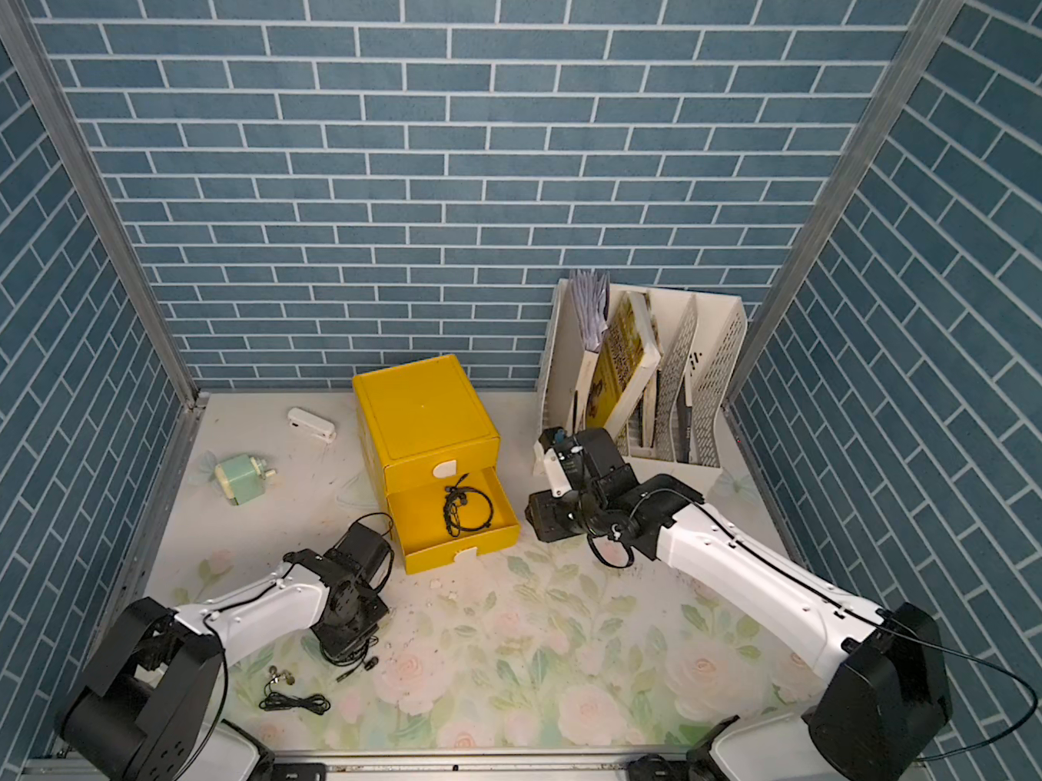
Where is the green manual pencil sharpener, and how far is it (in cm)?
(242, 479), 100.2 cm
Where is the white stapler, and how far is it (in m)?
(323, 428), 1.133 m
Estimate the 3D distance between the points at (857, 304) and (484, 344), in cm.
63.4
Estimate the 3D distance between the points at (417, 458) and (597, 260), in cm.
51.2
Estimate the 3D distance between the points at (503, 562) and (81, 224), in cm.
88.8
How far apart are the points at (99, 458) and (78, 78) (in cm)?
56.8
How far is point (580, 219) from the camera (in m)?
0.968
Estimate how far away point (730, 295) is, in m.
1.038
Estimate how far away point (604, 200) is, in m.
0.945
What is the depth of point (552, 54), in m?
0.779
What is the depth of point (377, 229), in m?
0.981
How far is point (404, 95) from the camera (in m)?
0.820
